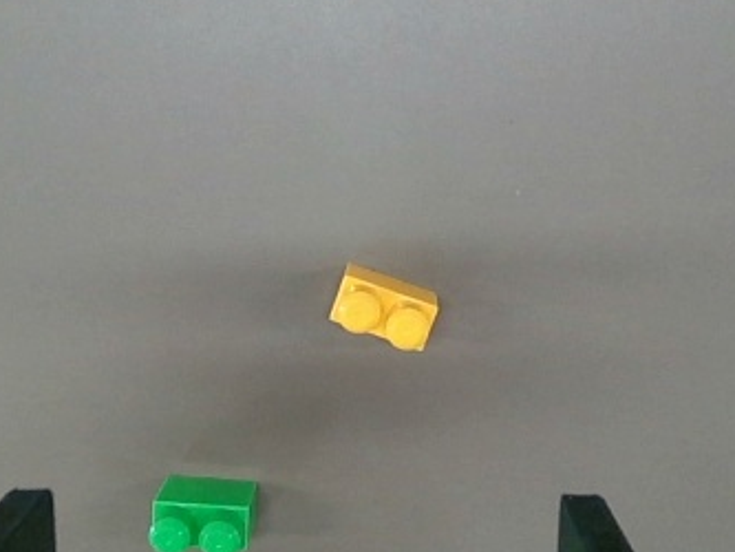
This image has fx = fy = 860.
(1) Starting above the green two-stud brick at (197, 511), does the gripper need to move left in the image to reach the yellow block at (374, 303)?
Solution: no
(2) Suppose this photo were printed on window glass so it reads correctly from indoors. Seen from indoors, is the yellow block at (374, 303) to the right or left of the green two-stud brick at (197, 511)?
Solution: right
